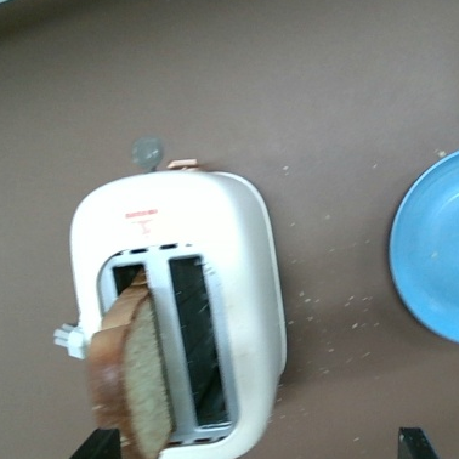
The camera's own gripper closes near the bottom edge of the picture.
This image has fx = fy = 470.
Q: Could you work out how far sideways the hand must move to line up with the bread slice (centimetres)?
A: Left by 8.7 cm.
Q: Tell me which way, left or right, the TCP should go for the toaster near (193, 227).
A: Left.
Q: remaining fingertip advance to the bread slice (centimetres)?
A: 11.0 cm.
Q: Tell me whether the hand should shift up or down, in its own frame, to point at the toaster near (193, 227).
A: Up.
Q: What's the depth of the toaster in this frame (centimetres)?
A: 32.4 cm.
